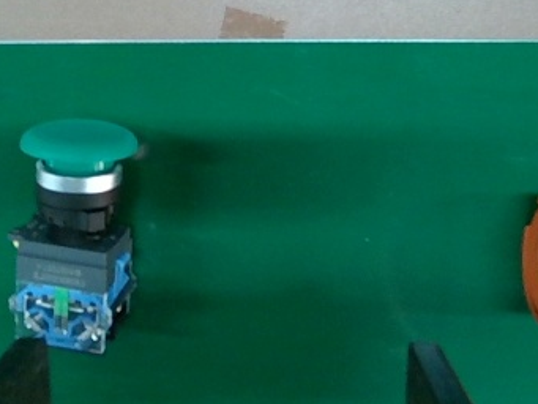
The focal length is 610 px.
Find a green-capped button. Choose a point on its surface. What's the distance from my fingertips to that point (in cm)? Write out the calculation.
Where the fingertips would meet: pixel (233, 357), depth ≈ 16.4 cm
Green-capped button: pixel (74, 147), depth ≈ 20.5 cm
Ahead = object depth − fingertip depth = 20.5 − 16.4 = 4.1 cm
Right of the fingertips ≈ -5.6 cm
Down from the fingertips ≈ -5.6 cm
Distance = √(ahead² + right² + down²) = √(4.1² + (-5.6)² + (-5.6)²) = 8.9 cm
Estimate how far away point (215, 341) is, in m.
0.235
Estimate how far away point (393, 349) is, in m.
0.231
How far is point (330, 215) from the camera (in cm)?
22.5
